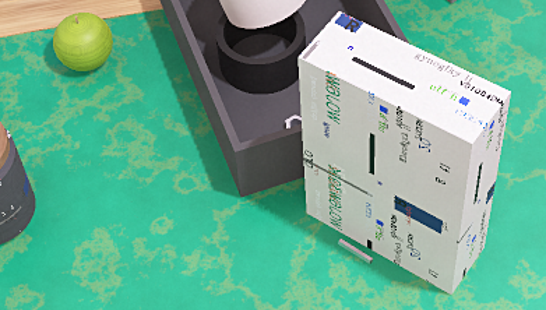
Operator: I want to know how far point (453, 284) is from the camera. Answer in mm. Leave out the unit.
Robot: 1029
Operator: Measure point (430, 219) to point (284, 180), straight line. Answer in mm. Leave out the unit.
Robot: 193
Operator: What's the distance from my viewpoint to point (293, 226)? Answer in mm. Leave out the unit.
Robot: 1096
Operator: Find the real distance, not the image one, between point (453, 284) and point (278, 123). Answer in mm. Leave out the unit.
Robot: 251
Operator: Of point (278, 123) and point (430, 219), which is a longer way from the camera?
Robot: point (278, 123)
Operator: How much distance separates the camera from point (76, 24)? Answer in mm. Leave out the unit.
Robot: 1186
